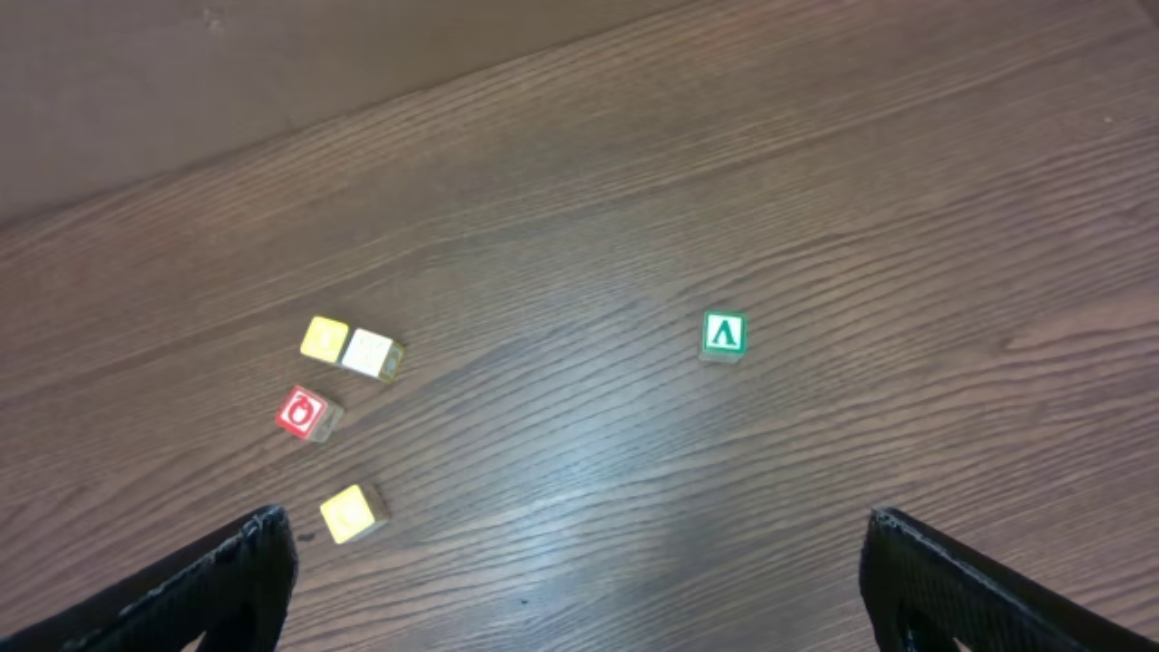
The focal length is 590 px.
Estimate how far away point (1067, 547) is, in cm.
38.5
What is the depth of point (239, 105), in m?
0.49
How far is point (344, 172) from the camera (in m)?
0.51
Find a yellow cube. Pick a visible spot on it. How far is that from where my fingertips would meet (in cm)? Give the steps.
Where the fingertips would meet: pixel (572, 539), depth ≈ 9.5 cm
Yellow cube: pixel (355, 517), depth ≈ 39.9 cm
Forward = object depth − fingertip depth = 39.9 − 9.5 = 30.4 cm
Right of the fingertips ≈ -14.9 cm
Down from the fingertips ≈ 9.7 cm
Total distance = √(forward² + right² + down²) = √(30.4² + (-14.9)² + 9.7²) = 35.2 cm
